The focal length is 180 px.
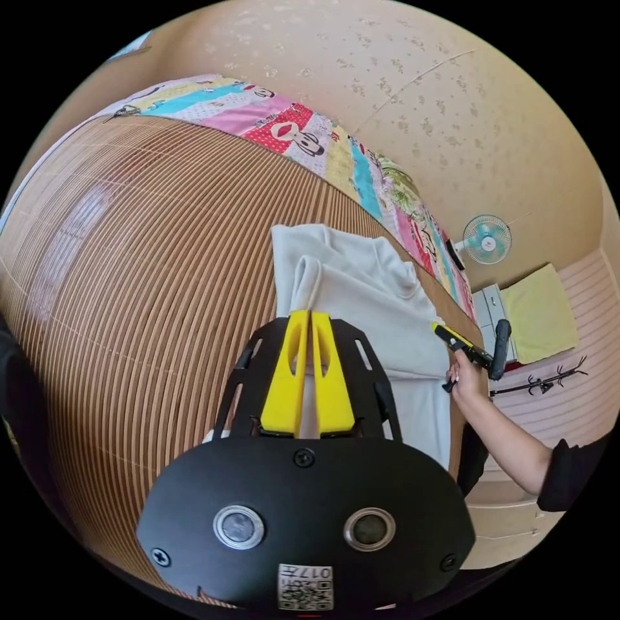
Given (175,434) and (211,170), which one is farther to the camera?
(211,170)

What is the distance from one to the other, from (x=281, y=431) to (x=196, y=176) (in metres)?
0.314

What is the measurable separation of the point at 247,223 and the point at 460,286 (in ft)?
3.981

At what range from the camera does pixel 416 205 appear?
0.711 metres

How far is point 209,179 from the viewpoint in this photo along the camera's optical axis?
19.3cm

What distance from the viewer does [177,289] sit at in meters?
0.144

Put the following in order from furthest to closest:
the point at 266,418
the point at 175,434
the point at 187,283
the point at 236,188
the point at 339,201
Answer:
the point at 339,201 → the point at 236,188 → the point at 187,283 → the point at 175,434 → the point at 266,418

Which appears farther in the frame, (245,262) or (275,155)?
(275,155)

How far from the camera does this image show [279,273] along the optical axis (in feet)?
0.652

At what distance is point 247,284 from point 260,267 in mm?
29

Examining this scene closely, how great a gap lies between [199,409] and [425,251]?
847 mm

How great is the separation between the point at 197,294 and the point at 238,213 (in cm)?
12.4

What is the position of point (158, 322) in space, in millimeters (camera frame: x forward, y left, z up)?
(127, 138, -6)

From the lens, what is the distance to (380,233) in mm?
413

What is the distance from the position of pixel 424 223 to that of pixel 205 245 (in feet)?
3.260

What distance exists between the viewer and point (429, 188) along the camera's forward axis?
2.979 feet

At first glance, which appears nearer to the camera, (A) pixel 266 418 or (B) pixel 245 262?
(A) pixel 266 418

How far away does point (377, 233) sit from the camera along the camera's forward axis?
403mm

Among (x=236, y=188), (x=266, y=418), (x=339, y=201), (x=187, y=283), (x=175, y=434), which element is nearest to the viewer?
(x=266, y=418)

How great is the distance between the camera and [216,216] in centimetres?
18.5

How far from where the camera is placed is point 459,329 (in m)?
0.622

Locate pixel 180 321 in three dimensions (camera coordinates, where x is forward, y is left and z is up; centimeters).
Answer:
(13.9, 12.0, -0.5)

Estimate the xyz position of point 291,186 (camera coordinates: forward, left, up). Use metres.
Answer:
(0.277, 0.039, 0.231)
